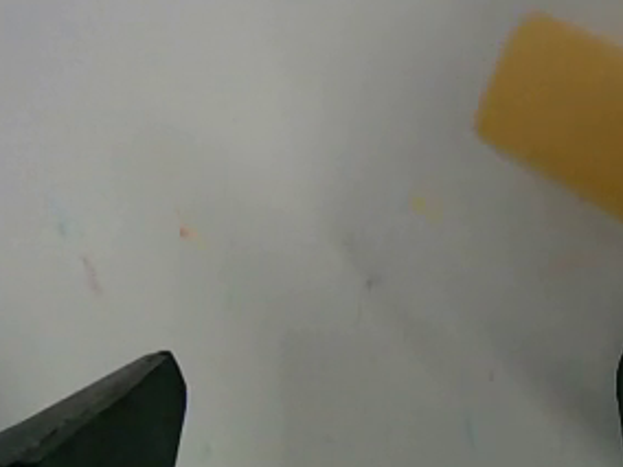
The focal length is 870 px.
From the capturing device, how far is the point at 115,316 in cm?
24.1

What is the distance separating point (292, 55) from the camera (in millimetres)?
189

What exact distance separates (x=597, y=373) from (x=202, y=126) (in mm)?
109

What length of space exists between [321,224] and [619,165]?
0.069 metres

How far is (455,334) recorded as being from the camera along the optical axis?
170mm

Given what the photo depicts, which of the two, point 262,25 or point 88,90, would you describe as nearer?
point 262,25

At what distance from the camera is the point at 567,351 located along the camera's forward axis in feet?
0.505

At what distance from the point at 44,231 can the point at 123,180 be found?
0.130 ft

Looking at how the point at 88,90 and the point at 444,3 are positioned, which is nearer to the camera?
the point at 444,3

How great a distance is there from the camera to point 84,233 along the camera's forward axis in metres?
0.245

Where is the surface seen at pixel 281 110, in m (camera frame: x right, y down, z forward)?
(-0.006, -0.027, 0.192)

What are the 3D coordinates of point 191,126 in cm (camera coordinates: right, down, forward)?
(-2.8, -2.5, 21.2)

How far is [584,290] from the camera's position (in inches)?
5.92

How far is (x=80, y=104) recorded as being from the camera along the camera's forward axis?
239 mm

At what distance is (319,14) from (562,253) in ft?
0.236

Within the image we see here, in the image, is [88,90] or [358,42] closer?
[358,42]

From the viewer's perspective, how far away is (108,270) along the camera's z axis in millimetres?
240

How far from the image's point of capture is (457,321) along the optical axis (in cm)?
16.9

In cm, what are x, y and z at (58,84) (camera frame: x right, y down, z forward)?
(-6.7, -4.0, 24.4)

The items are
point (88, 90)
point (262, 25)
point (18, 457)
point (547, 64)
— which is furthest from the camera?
point (88, 90)

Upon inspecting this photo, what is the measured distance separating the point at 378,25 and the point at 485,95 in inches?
1.12

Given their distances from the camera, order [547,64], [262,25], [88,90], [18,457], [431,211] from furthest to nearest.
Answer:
[88,90] → [262,25] → [431,211] → [547,64] → [18,457]
